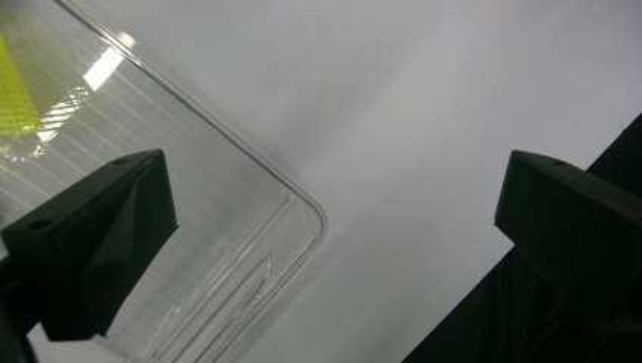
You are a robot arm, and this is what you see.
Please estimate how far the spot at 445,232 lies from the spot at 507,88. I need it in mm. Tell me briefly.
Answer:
A string stretched from the spot at 445,232 to the spot at 507,88 would measure 96 millimetres.
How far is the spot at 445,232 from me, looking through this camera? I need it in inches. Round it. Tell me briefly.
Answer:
The camera sees the spot at 445,232 at a depth of 8 inches.
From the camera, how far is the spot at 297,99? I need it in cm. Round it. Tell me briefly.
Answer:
The depth of the spot at 297,99 is 18 centimetres.
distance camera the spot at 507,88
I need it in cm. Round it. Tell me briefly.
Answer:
The depth of the spot at 507,88 is 20 centimetres.
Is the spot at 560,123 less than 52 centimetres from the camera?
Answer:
yes
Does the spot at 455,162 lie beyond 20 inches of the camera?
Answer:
no
